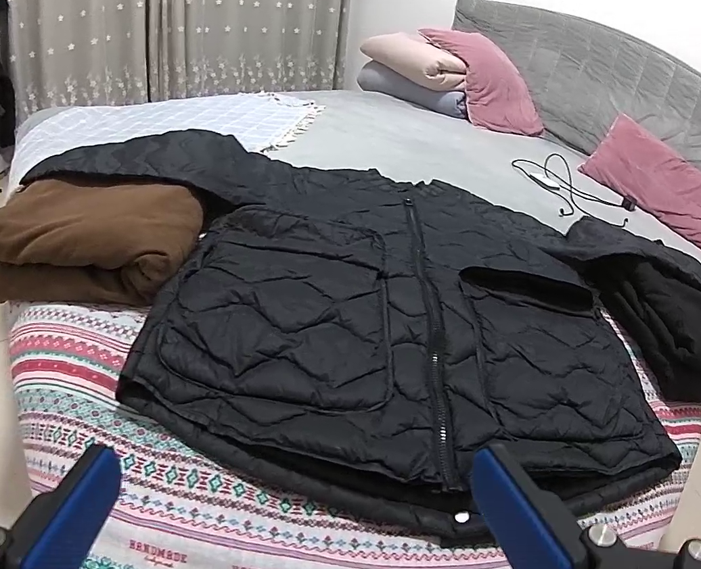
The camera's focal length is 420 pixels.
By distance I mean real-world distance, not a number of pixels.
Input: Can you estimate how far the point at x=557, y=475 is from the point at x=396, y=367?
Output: About 175 mm apart.
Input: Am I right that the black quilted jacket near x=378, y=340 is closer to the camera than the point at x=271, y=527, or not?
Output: No
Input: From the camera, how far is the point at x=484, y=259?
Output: 561 mm or so.
